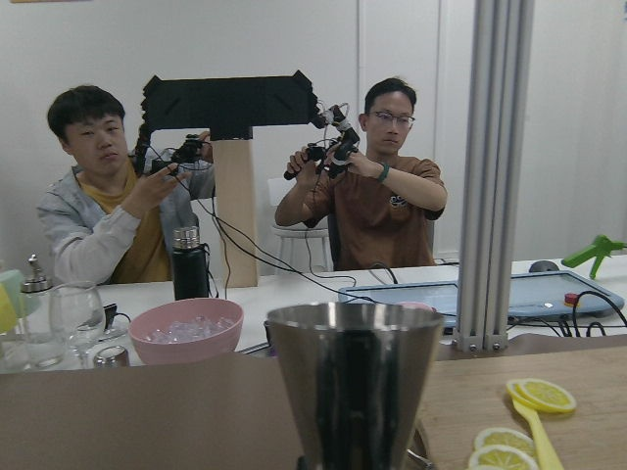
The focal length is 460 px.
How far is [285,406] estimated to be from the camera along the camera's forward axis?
0.53 m

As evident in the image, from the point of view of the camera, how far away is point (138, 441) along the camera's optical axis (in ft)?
1.57

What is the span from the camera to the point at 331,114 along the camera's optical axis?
1197mm

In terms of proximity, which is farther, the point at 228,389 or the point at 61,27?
the point at 61,27

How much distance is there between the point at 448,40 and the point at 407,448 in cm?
258.8

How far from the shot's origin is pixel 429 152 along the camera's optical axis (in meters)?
2.52

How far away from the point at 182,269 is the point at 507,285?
23.93 inches

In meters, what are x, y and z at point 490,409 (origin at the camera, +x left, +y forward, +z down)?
(-0.185, 0.478, 0.181)

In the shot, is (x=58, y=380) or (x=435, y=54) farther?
(x=435, y=54)

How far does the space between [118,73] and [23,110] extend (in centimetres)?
51.5

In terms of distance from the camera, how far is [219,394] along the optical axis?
55.5cm

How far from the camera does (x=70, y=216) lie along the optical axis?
1345mm

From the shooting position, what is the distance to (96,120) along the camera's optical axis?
48.24 inches

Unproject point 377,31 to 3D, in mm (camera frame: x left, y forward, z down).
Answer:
(-328, 2351, -1064)

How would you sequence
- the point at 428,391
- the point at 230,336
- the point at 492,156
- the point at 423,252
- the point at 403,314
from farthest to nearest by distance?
1. the point at 423,252
2. the point at 230,336
3. the point at 492,156
4. the point at 428,391
5. the point at 403,314

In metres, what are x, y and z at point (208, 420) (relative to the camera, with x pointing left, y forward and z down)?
(0.118, 0.506, 0.204)

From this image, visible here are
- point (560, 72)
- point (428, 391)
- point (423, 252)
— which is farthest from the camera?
point (560, 72)

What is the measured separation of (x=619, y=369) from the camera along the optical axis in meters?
0.54

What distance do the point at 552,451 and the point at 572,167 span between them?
2608 millimetres

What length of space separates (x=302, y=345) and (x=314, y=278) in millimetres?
1154

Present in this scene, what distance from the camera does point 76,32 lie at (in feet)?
7.38

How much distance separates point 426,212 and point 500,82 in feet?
3.32
